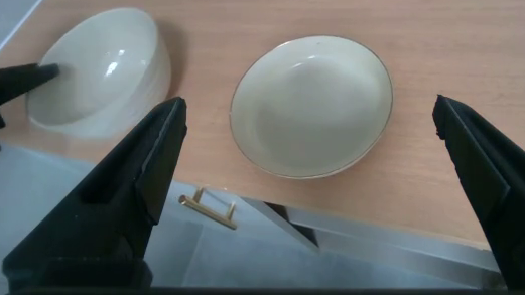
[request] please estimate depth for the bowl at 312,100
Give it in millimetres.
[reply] The bowl at 312,100 sits about 294 millimetres away.
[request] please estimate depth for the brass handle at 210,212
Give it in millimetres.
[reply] The brass handle at 210,212 sits about 394 millimetres away.
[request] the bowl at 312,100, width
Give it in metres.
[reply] That'd be about 0.135 metres.
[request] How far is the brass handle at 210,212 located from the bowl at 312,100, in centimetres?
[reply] I'd say 20.1 centimetres.
